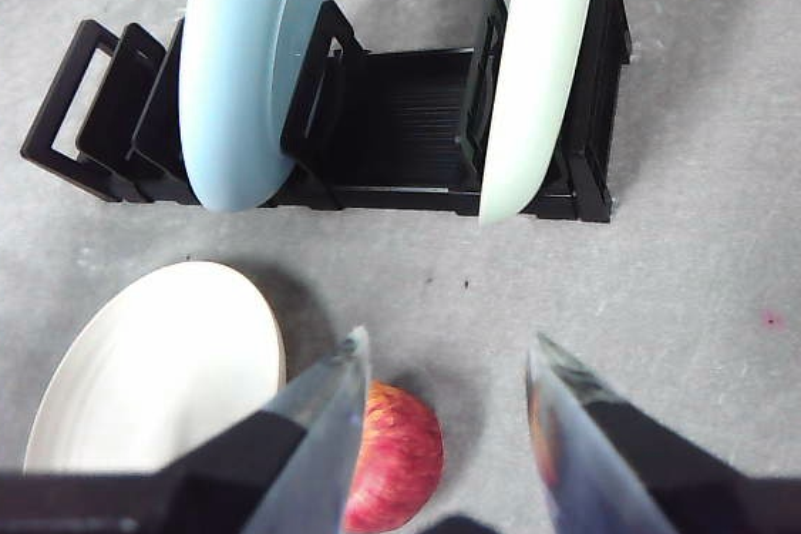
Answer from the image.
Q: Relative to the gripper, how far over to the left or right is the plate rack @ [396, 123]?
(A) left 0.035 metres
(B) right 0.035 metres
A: A
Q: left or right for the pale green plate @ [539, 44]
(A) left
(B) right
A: B
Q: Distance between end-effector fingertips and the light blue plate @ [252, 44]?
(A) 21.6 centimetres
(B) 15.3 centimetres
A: A
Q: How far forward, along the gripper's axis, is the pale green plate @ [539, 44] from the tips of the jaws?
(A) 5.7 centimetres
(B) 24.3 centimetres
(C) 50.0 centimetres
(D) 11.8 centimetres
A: D
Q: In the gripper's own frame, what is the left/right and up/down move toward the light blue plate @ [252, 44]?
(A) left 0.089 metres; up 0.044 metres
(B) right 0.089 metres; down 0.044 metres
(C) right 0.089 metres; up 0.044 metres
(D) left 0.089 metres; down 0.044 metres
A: A
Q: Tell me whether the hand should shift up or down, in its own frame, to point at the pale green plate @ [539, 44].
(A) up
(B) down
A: A
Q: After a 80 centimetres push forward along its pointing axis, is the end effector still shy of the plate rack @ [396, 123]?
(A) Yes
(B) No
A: B
